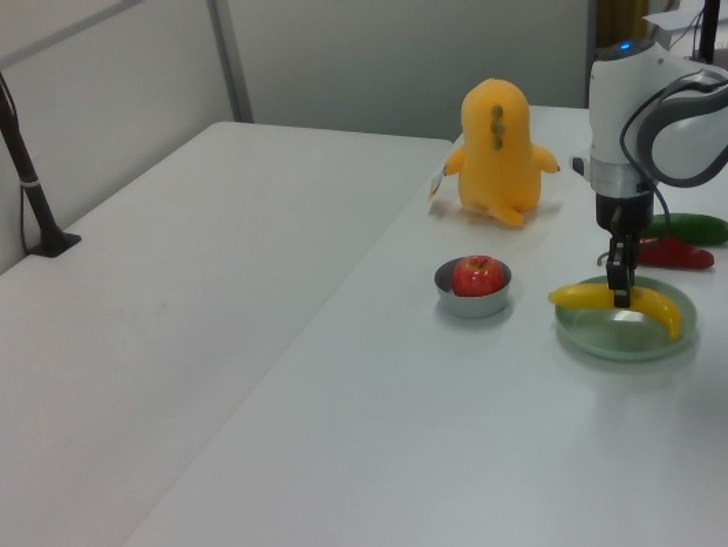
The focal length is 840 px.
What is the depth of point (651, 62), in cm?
97.6
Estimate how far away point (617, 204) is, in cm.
108.4
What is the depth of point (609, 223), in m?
1.10
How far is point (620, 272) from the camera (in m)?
1.11
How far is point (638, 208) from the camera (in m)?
1.08
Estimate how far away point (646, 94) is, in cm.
99.1
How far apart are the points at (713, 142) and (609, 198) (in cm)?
21.0
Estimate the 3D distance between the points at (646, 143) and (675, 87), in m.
0.09
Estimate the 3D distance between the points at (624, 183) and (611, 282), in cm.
14.4
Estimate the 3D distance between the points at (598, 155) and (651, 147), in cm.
13.3
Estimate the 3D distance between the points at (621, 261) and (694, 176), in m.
0.20
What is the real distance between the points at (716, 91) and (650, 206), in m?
0.19
